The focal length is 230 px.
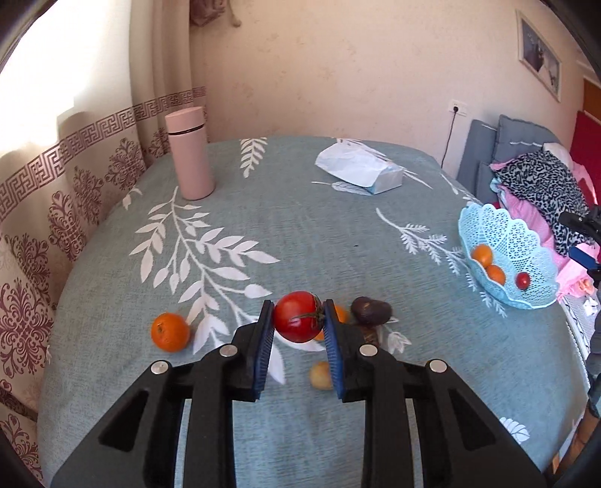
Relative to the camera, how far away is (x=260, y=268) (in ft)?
0.891

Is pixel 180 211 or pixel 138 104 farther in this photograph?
pixel 138 104

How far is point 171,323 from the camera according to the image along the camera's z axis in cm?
18.0

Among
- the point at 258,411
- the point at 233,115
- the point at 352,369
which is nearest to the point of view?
the point at 352,369

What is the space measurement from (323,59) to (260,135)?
1.755ft

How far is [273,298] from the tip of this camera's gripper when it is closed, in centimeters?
11.6

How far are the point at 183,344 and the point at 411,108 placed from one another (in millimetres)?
1490

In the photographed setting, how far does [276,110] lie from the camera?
1036 mm

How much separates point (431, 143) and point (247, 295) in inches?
60.66

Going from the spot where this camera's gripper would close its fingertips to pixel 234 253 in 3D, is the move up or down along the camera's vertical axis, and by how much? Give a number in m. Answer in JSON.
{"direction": "up", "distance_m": 0.027}

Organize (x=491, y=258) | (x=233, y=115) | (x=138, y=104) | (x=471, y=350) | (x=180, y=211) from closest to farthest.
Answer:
(x=471, y=350) < (x=491, y=258) < (x=180, y=211) < (x=138, y=104) < (x=233, y=115)

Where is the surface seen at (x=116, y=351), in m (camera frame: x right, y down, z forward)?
(-0.188, 0.107, 0.167)

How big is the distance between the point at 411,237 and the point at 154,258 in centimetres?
36.8

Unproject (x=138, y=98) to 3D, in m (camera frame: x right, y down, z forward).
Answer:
(-0.410, -0.382, 0.394)

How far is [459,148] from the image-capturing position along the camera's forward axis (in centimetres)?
124.9

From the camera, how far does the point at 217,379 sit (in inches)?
2.39

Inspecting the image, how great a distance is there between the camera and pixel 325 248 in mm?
301

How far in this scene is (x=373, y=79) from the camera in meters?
0.951

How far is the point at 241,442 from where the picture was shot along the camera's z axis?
0.431 ft

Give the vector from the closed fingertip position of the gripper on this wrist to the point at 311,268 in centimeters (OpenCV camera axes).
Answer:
(1.6, -1.0, 14.4)

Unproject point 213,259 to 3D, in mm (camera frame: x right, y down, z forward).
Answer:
(-106, 15, 277)

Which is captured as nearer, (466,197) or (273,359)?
(273,359)

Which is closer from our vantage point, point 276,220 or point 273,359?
point 273,359

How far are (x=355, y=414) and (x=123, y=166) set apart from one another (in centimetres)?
63.1

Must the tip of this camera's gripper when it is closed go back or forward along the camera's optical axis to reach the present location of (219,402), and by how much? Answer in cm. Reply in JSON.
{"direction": "back", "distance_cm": 7.9}

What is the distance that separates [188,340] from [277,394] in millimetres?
96

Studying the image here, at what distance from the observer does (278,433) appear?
0.460 ft
